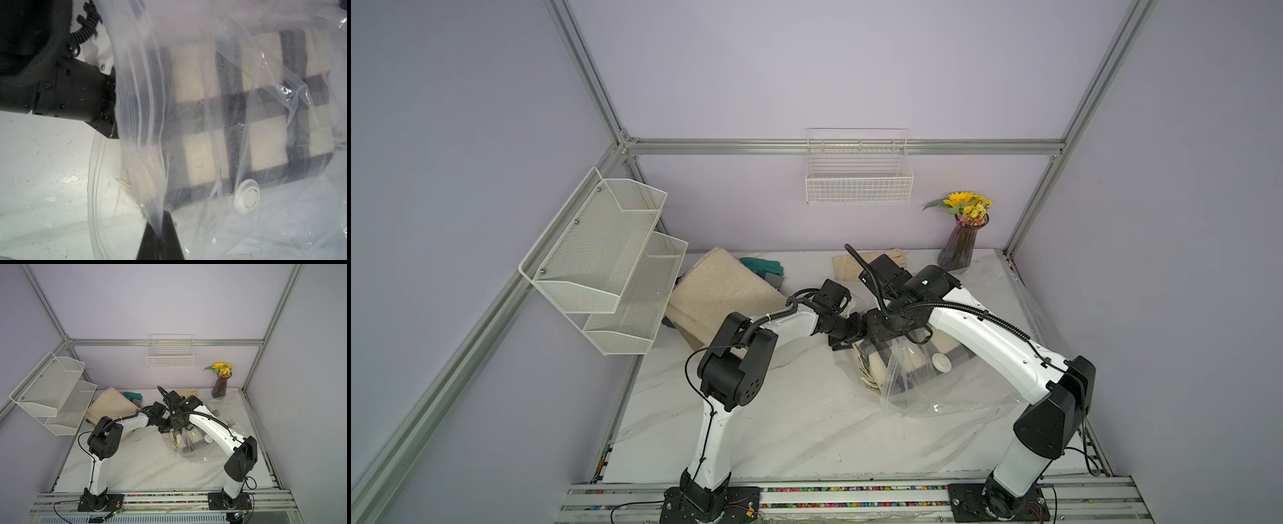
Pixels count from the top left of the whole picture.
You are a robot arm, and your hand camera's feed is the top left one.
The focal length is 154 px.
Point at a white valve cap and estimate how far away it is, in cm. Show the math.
Location: (248, 197)
Endpoints: (243, 213), (251, 179)
Apparent span = √((251 − 243)² + (213 − 179)²) = 35 px
Physical span ≈ 6.0 cm
Distance = focal length × physical span ÷ apparent span = 154 × 6.0 ÷ 35 = 26.4 cm
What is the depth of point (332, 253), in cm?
31.9
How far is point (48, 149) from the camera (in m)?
0.277
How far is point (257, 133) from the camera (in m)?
0.259
